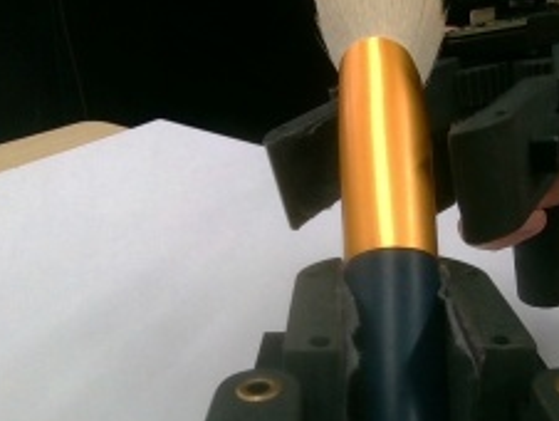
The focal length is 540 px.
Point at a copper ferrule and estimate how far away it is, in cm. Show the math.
Position in the image: (384, 139)
Edge pixels: (341, 149), (430, 144)
Apparent span = sqrt((430 - 341)^2 + (149 - 144)^2) = 89 px
Real span: about 1.6 cm
Depth = focal length * real span / apparent span = 540 * 1.6 / 89 = 9.7 cm
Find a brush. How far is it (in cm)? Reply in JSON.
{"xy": [382, 13], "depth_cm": 10.0}
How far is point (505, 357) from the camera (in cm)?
6.7
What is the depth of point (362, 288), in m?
0.083
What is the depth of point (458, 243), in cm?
45.4
